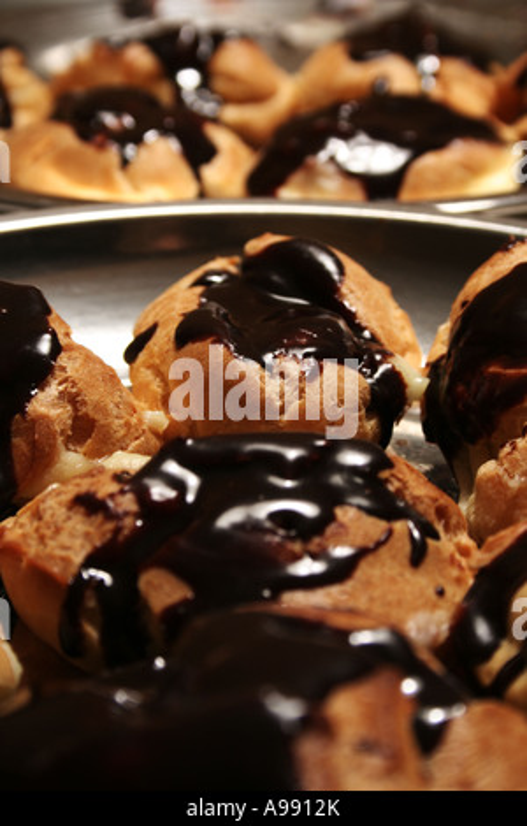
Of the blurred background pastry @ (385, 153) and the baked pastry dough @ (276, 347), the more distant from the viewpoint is the blurred background pastry.
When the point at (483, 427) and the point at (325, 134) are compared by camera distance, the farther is the point at (325, 134).
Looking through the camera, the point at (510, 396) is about twenty-nine centimetres away.
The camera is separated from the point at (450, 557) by twenty-six centimetres.
